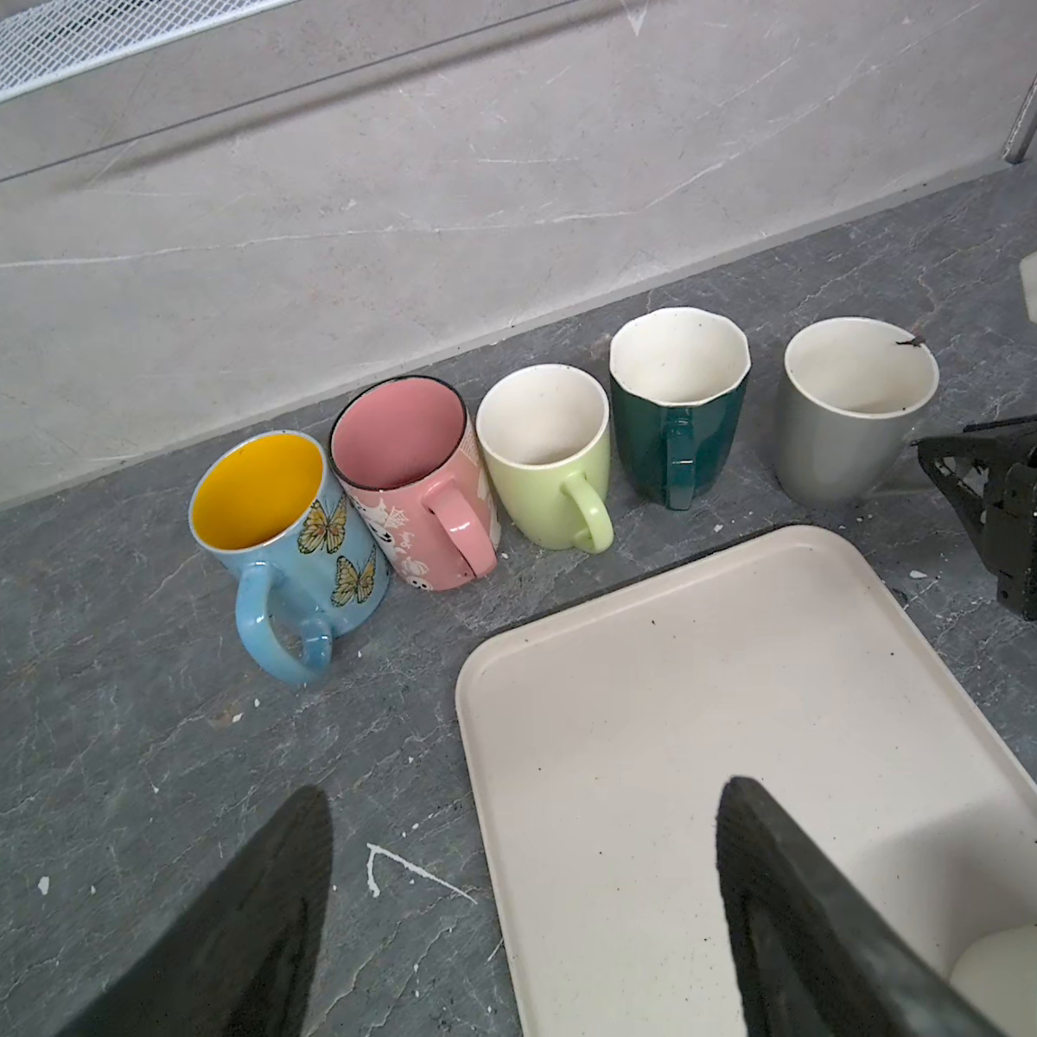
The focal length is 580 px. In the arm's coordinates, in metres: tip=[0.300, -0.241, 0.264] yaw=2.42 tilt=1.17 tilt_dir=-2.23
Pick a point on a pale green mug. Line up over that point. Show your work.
Pale green mug: at (544, 412)
Going straight down, the gripper lands at: (594, 953)
Offset right in the image ≈ -0.009 m
Offset up in the image ≈ 0.273 m
Image right, in the arm's axes = (cos(yaw), sin(yaw)) = (cos(2.42), sin(2.42)) = (-0.751, 0.661)
Image up, in the arm's axes = (-sin(yaw), cos(yaw)) = (-0.661, -0.751)
Move = offset right × image right + offset up × image up = -0.009 × (-0.751, 0.661) + 0.273 × (-0.661, -0.751) = (-0.174, -0.211) m
Goal = tip + move = (0.300, -0.241) + (-0.174, -0.211) = (0.126, -0.452) m
Distance to move = √((-0.174)² + (-0.211)²) = 0.273 m
Lined up before moving (within 0.02 m)? 0.273 ≥ 0.02, so no
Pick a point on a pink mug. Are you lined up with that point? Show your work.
Pink mug: at (400, 441)
Going straight down, the gripper lands at: (594, 953)
Offset right in the image ≈ -0.105 m
Offset up in the image ≈ 0.253 m
Image right, in the arm's axes = (cos(yaw), sin(yaw)) = (cos(2.42), sin(2.42)) = (-0.751, 0.661)
Image up, in the arm's axes = (-sin(yaw), cos(yaw)) = (-0.661, -0.751)
Move = offset right × image right + offset up × image up = -0.105 × (-0.751, 0.661) + 0.253 × (-0.661, -0.751) = (-0.088, -0.259) m
Goal = tip + move = (0.300, -0.241) + (-0.088, -0.259) = (0.212, -0.500) m
Distance to move = √((-0.088)² + (-0.259)²) = 0.274 m
Lined up (within 0.02 m)? 0.274 ≥ 0.02, so no
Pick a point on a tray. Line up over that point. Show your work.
Tray: at (758, 664)
Going straight down, the gripper lands at: (594, 953)
Offset right in the image ≈ 0.108 m
Offset up in the image ≈ 0.130 m
Image right, in the arm's axes = (cos(yaw), sin(yaw)) = (cos(2.42), sin(2.42)) = (-0.751, 0.661)
Image up, in the arm's axes = (-sin(yaw), cos(yaw)) = (-0.661, -0.751)
Move = offset right × image right + offset up × image up = 0.108 × (-0.751, 0.661) + 0.130 × (-0.661, -0.751) = (-0.167, -0.026) m
Goal = tip + move = (0.300, -0.241) + (-0.167, -0.026) = (0.133, -0.267) m
Distance to move = √((-0.167)² + (-0.026)²) = 0.169 m
Lined up before moving (within 0.02 m)? 0.169 ≥ 0.02, so no
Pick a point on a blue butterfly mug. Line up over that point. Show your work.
Blue butterfly mug: at (291, 545)
Going straight down, the gripper lands at: (594, 953)
Offset right in the image ≈ -0.151 m
Offset up in the image ≈ 0.167 m
Image right, in the arm's axes = (cos(yaw), sin(yaw)) = (cos(2.42), sin(2.42)) = (-0.751, 0.661)
Image up, in the arm's axes = (-sin(yaw), cos(yaw)) = (-0.661, -0.751)
Move = offset right × image right + offset up × image up = -0.151 × (-0.751, 0.661) + 0.167 × (-0.661, -0.751) = (0.003, -0.225) m
Goal = tip + move = (0.300, -0.241) + (0.003, -0.225) = (0.303, -0.466) m
Distance to move = √(0.003² + (-0.225)²) = 0.225 m
Lined up before moving (within 0.02 m)? 0.225 ≥ 0.02, so no
